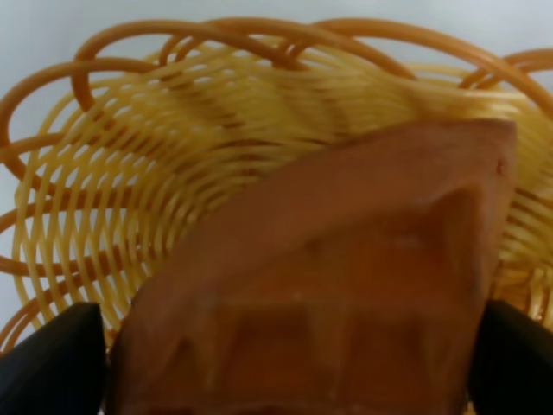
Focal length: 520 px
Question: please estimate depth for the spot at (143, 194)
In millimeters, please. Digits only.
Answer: 153

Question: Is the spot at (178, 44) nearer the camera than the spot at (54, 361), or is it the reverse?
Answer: spot at (54, 361)

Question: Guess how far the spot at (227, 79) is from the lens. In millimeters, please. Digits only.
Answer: 120

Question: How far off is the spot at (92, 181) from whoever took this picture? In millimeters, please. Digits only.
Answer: 143

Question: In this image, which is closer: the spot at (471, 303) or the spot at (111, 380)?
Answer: spot at (471, 303)

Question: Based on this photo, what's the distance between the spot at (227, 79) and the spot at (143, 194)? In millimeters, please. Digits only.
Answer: 50

